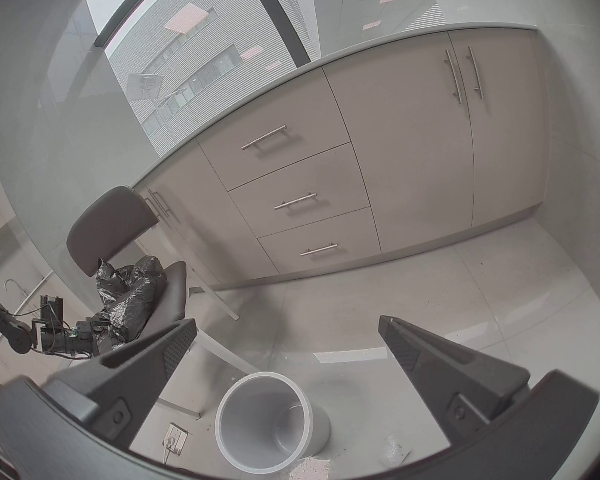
> So how far away from us is pixel x=271, y=391 in this picture (mm)?
444 mm
> What's the 3D distance pixel x=410, y=202 to pixel x=330, y=321 (mm)?
521 mm
> Using depth, how far is pixel x=143, y=212 from pixel x=214, y=231 (mm)?
298 mm
